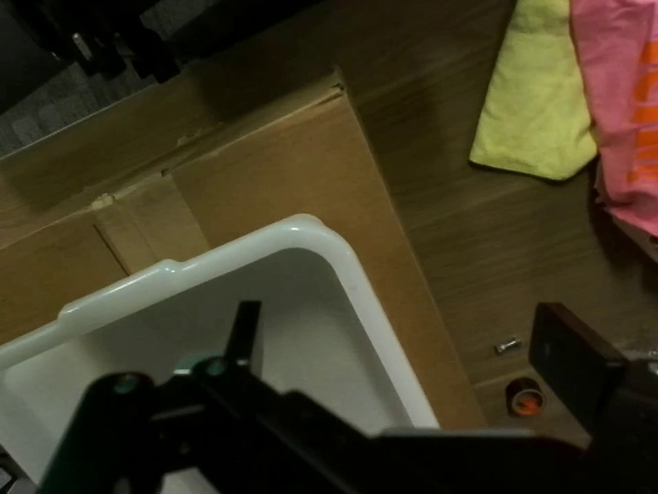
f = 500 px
range to the tape roll located at (x=526, y=396) (inches): 28.6
which farther pixel (x=346, y=28) vs pixel (x=327, y=339): pixel (x=346, y=28)
more distant of pixel (x=350, y=208) / the yellow cloth located at (x=539, y=97): yellow cloth located at (x=539, y=97)
